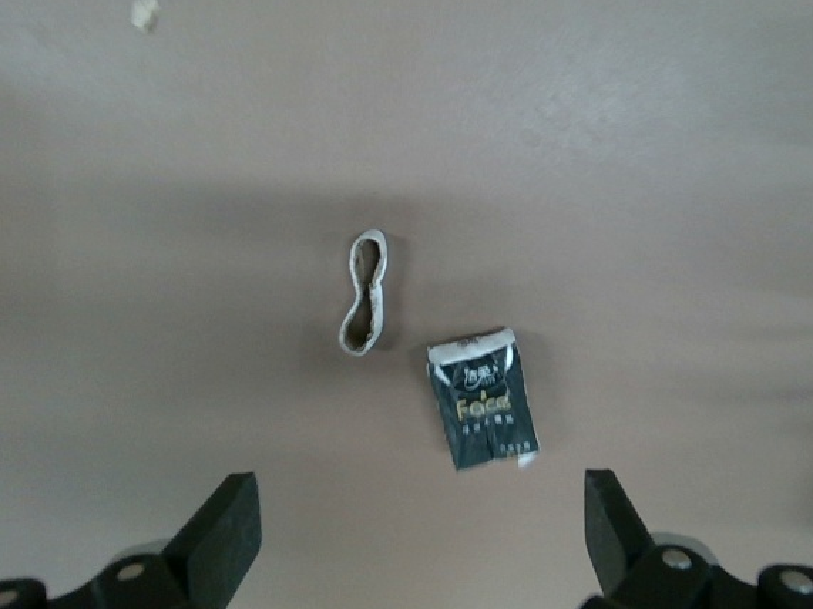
> Length of the wrapper? (Unit: centimeters)
7.4 cm.
> Determine the physical width of the wrapper. (Unit: centimeters)
4.9 cm.
> From where this photo was taken, how far away is the wrapper? (Unit: centimeters)
30.5 cm.
